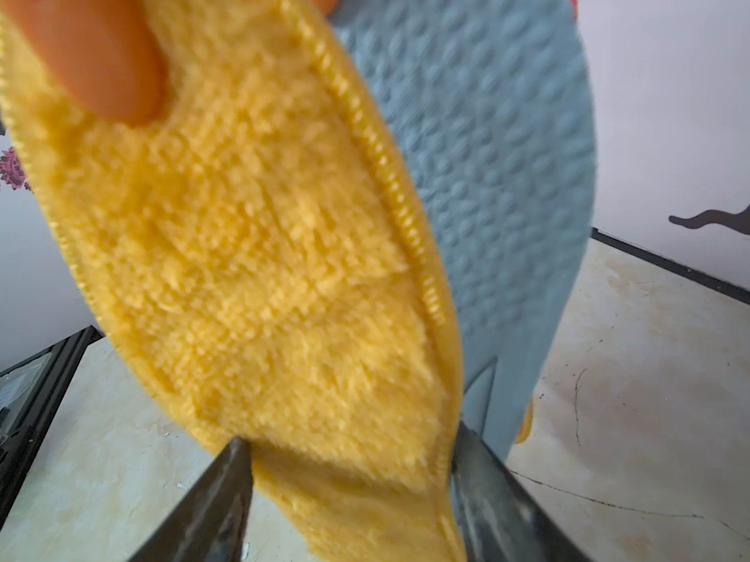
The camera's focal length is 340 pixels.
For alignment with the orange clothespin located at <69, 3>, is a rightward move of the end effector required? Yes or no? no
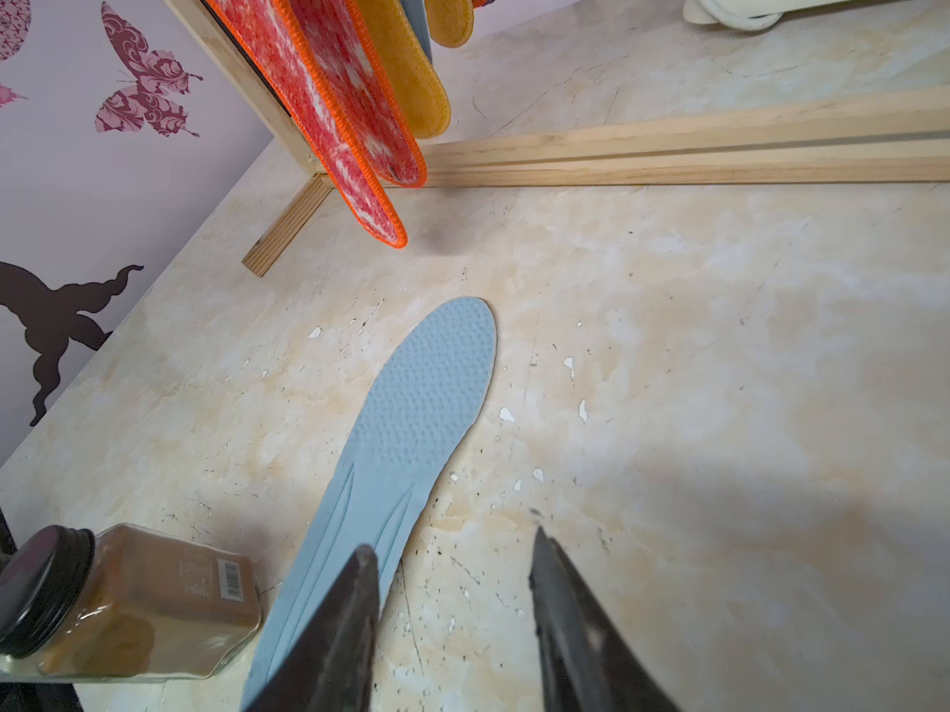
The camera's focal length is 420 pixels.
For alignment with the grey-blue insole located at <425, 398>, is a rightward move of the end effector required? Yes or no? no
